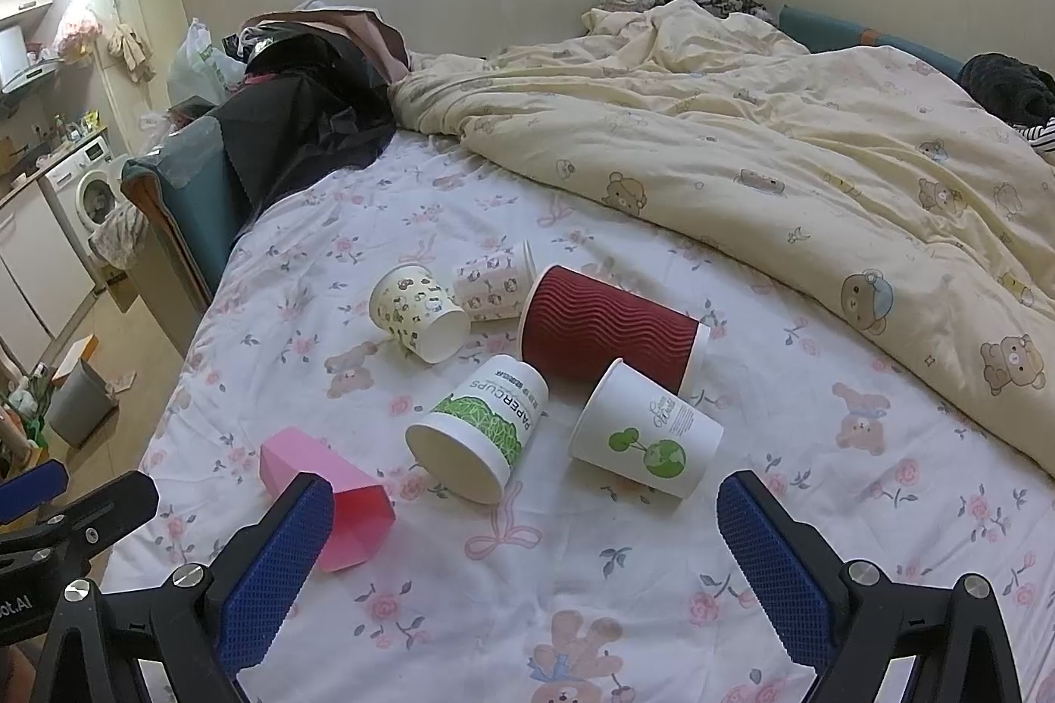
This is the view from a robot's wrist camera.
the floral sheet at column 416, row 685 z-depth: 20.3 centimeters
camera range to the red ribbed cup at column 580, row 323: 32.4 centimeters
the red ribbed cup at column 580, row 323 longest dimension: 12.2 centimeters
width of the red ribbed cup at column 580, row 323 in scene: 7.2 centimeters
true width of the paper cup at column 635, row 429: 5.7 centimeters
